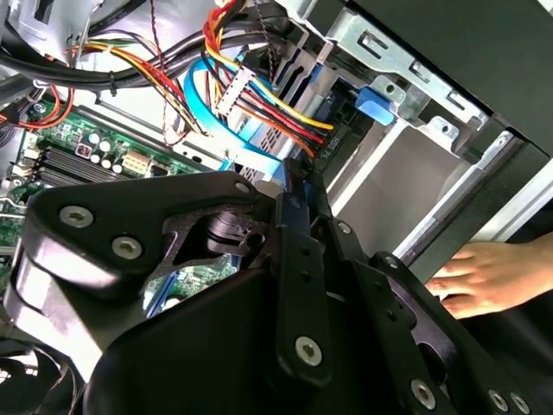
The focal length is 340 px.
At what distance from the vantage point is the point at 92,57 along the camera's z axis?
25.4 cm

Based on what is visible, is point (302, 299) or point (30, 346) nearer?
point (302, 299)

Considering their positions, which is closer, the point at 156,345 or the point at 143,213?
the point at 156,345

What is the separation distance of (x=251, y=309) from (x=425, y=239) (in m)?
0.129

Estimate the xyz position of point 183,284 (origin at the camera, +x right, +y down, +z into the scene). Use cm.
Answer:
(-10.0, 8.5, 37.3)

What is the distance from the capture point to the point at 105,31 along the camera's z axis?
0.796ft

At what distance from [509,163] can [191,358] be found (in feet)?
0.530

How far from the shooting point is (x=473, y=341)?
0.309 ft

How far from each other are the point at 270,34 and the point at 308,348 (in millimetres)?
199

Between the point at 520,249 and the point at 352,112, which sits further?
the point at 520,249

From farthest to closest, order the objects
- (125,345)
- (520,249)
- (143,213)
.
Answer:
1. (520,249)
2. (143,213)
3. (125,345)

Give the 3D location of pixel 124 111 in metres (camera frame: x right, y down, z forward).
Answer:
(-0.124, -0.078, 0.280)

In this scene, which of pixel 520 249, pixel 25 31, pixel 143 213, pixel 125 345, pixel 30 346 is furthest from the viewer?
pixel 520 249

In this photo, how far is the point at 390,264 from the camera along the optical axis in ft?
0.390

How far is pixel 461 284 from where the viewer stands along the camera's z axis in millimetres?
394

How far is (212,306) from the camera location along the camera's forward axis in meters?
0.074

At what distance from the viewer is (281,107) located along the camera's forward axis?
0.142m

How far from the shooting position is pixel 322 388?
2.39 inches

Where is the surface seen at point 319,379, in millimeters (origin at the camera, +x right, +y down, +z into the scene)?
(8, 31, 61)

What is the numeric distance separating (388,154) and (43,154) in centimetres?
27.1

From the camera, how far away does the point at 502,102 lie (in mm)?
139

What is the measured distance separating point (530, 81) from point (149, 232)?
15.5 centimetres
